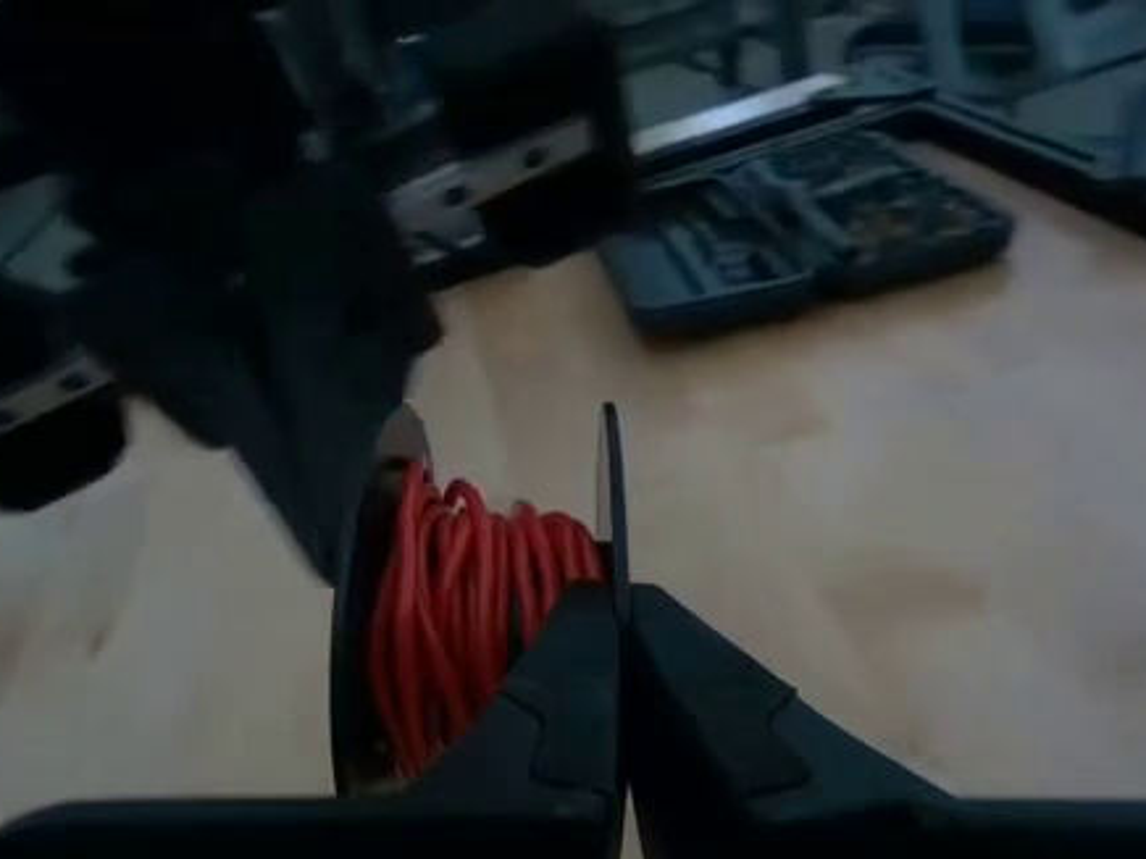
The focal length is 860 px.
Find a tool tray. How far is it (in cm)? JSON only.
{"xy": [795, 224], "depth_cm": 43.0}
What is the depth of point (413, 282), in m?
0.20
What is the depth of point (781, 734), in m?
0.07
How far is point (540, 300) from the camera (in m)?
0.48
